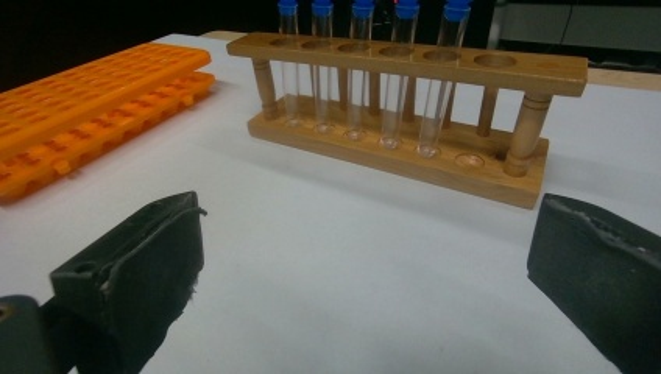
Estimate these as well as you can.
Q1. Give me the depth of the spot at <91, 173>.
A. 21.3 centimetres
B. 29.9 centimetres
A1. B

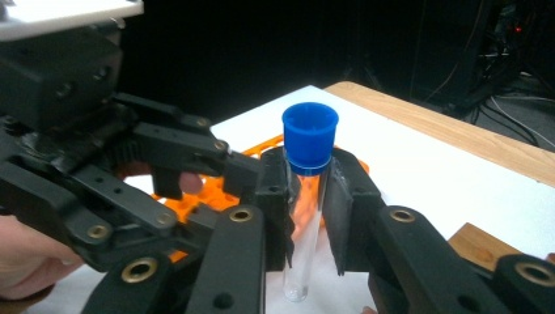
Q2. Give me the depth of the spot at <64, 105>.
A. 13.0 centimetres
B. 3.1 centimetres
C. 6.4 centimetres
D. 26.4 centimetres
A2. A

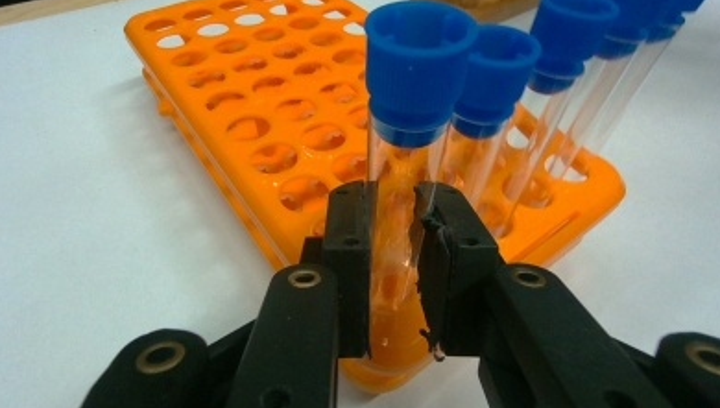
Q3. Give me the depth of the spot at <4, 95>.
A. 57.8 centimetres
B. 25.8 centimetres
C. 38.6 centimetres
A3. B

